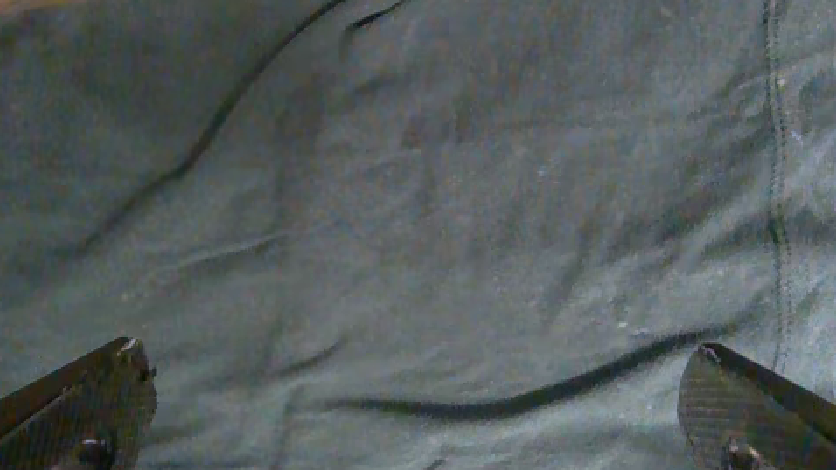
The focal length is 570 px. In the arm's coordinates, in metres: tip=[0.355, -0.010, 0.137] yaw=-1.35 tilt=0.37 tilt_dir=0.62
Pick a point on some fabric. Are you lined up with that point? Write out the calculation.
Fabric: at (424, 184)
Where the gripper would land: (469, 214)
Offset right in the picture ~ -0.020 m
Offset up in the picture ~ 0.013 m
Picture right, in the arm's axes = (cos(yaw), sin(yaw)) = (cos(-1.35), sin(-1.35)) = (0.219, -0.976)
Picture up, in the arm's axes = (-sin(yaw), cos(yaw)) = (0.976, 0.219)
Move = offset right * picture right + offset up * picture up = -0.020 * (0.219, -0.976) + 0.013 * (0.976, 0.219) = (0.008, 0.022) m
Goal = tip + move = (0.355, -0.010) + (0.008, 0.022) = (0.363, 0.012) m
Distance to move = sqrt(0.008**2 + 0.022**2) = 0.023 m
Lined up (within 0.02 m)? 0.023 >= 0.02, so no
